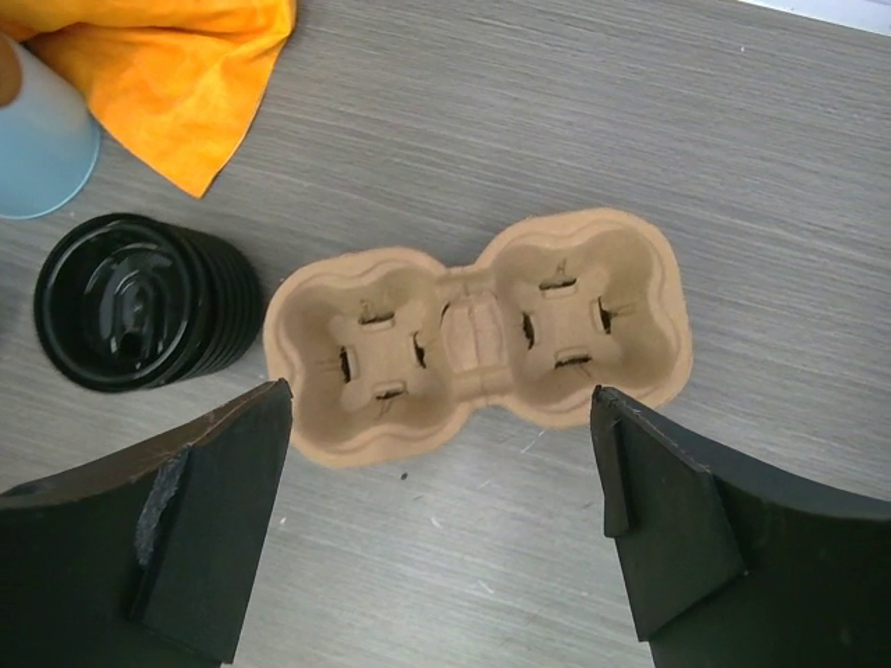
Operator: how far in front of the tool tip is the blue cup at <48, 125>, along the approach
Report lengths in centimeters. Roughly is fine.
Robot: Approximately 22 cm.
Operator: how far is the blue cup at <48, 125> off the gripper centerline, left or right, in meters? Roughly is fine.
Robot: Roughly 0.24 m left.
